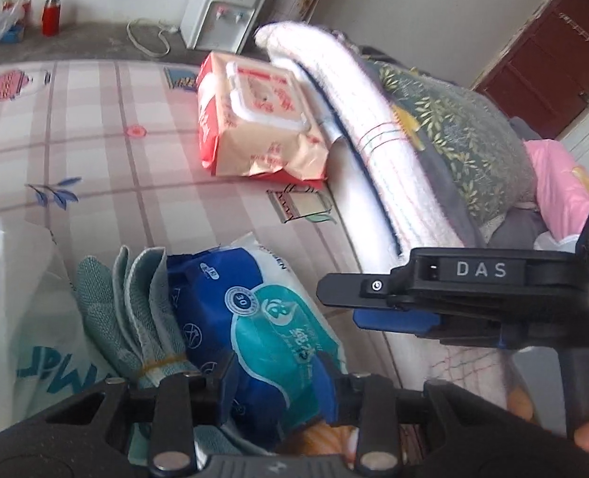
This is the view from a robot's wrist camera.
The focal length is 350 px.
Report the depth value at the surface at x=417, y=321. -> 0.213 m
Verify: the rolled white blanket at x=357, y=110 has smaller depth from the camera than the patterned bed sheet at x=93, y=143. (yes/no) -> no
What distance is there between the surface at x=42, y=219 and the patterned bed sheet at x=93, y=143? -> 0.096 m
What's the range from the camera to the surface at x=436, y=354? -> 0.269 m
